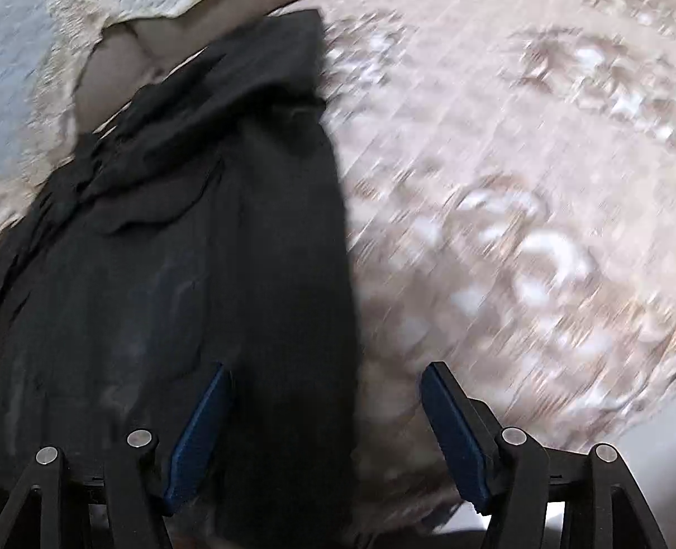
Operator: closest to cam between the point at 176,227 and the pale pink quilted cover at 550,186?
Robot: The closer one is the pale pink quilted cover at 550,186.
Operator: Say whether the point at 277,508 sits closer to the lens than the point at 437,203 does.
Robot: Yes.
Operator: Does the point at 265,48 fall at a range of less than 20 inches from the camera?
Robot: Yes.
